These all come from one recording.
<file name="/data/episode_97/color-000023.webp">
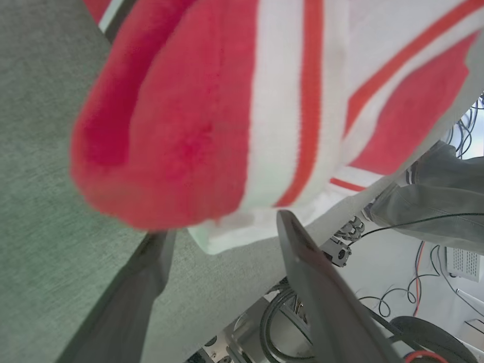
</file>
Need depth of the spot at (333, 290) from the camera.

about 2.6 inches

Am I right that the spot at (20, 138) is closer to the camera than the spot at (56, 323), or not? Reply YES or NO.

YES

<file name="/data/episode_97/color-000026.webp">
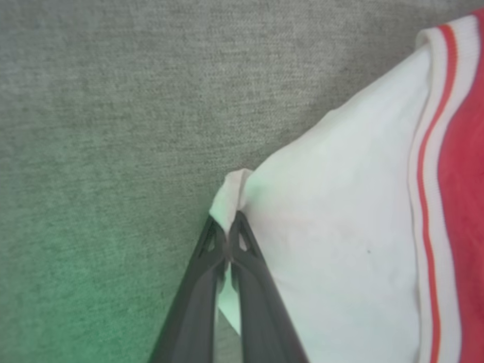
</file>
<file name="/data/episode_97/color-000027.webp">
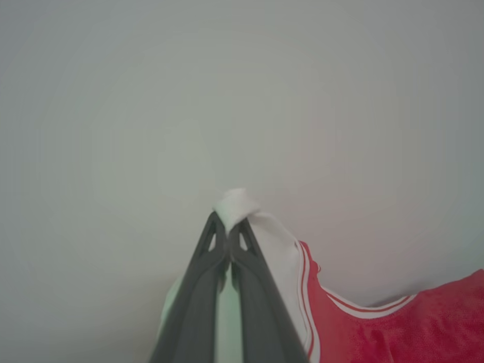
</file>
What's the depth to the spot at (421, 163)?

about 12.9 inches

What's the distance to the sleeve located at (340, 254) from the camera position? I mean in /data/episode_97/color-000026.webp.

about 4.0 inches

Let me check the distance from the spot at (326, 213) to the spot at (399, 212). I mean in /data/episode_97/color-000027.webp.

about 3.9 inches

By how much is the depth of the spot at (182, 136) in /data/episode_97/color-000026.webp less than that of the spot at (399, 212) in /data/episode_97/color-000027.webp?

9.6 inches

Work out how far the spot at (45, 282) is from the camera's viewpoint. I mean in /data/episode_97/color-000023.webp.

about 4.0 inches

